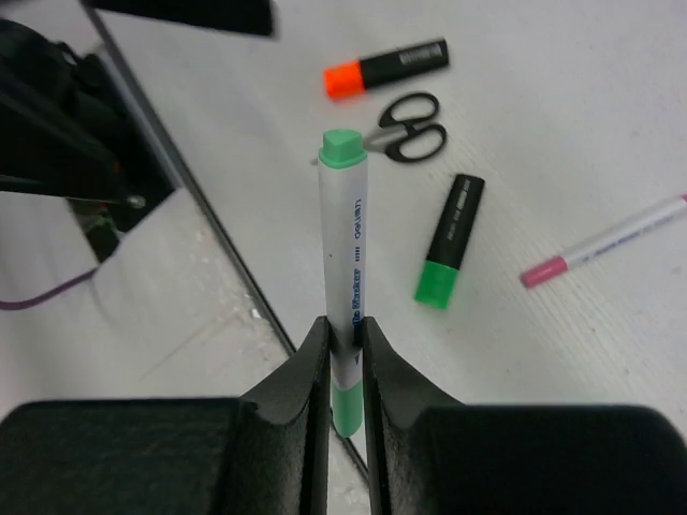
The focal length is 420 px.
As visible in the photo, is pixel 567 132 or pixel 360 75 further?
pixel 360 75

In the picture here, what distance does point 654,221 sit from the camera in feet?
0.967

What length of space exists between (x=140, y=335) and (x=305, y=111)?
0.260m

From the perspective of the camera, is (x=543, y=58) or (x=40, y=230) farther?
(x=40, y=230)

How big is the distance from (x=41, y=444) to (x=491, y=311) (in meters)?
0.315

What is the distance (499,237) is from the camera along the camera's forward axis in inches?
12.68

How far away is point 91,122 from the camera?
380 millimetres

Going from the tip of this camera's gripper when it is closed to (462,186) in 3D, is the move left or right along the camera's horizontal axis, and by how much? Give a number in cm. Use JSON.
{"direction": "right", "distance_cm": 8.5}

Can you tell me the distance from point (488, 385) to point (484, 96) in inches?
8.91

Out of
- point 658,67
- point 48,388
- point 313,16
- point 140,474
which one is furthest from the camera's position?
point 48,388

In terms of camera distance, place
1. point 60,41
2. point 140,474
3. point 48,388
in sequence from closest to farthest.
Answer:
1. point 140,474
2. point 48,388
3. point 60,41

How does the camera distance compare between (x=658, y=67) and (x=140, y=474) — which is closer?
(x=140, y=474)

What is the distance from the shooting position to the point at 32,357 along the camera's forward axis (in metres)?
0.432

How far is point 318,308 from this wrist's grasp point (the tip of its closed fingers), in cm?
20.9

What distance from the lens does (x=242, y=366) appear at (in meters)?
0.363

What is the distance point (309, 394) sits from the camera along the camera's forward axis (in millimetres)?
77

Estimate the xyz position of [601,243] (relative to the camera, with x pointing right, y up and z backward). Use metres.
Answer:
(0.180, 0.015, -0.302)

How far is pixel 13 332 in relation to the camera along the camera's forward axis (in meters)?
0.441

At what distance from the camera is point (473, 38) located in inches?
13.53

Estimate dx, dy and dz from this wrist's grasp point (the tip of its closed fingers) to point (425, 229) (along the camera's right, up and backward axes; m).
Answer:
(0.060, 0.046, -0.189)

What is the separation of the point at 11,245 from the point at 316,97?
372mm

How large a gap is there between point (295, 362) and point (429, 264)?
23.5cm

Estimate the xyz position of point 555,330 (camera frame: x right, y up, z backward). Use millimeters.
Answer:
(148, -49, -305)

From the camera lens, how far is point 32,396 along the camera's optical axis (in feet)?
1.399

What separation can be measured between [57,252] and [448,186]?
40.2cm

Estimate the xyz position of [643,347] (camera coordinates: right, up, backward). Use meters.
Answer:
(0.202, -0.058, -0.289)

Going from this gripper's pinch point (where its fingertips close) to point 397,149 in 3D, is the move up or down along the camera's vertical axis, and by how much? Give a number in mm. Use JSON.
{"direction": "up", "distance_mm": 112}
